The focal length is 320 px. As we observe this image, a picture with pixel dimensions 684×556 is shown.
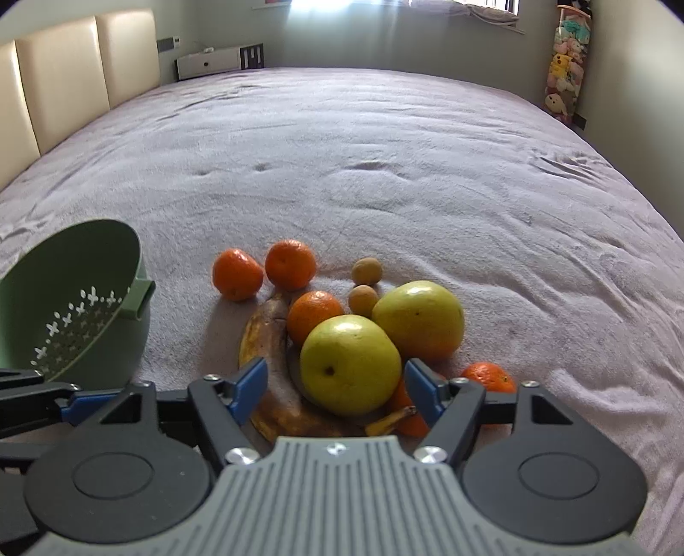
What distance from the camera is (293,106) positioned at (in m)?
0.73

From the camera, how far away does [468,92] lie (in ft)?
3.13

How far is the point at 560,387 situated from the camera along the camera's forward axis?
0.688 ft

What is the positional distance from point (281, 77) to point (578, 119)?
200.4 centimetres

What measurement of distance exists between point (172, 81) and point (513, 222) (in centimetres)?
212.3

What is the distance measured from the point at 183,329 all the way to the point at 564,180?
665 mm

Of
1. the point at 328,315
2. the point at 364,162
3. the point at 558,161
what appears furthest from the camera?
the point at 558,161

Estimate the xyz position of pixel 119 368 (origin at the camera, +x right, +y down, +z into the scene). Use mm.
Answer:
(-155, 57, 186)

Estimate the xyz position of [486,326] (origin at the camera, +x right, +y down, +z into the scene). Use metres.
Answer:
(0.127, 0.032, 0.252)

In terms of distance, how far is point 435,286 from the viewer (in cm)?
22.5

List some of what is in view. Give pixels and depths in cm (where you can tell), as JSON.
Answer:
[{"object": "bedspread", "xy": [384, 171], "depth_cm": 45.2}, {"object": "white cabinet", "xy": [213, 62], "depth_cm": 149.9}, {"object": "padded headboard", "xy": [51, 86]}]

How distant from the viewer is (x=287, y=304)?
27.0 centimetres

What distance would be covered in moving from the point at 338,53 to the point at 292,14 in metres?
0.44

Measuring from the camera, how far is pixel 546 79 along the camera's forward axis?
1.56 m

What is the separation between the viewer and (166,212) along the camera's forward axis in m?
0.39

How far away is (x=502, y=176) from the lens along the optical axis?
0.46m

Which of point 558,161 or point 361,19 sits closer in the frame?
point 558,161

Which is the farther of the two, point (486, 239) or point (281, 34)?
point (281, 34)
